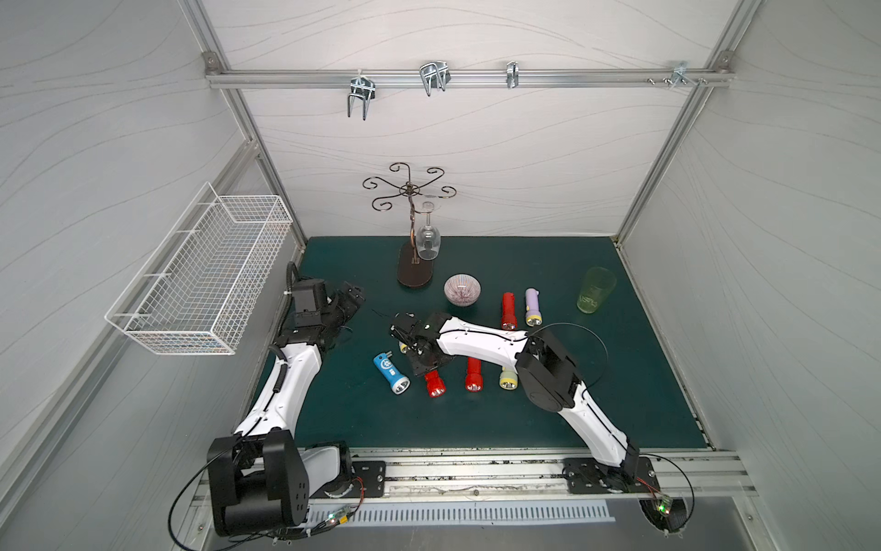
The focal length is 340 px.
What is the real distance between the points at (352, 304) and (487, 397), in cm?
42.8
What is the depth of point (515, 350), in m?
0.57
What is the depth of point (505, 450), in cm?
81.8
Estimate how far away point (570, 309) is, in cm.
105.1
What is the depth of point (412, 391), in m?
0.88
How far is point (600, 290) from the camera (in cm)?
95.9
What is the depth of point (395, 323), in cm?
74.5
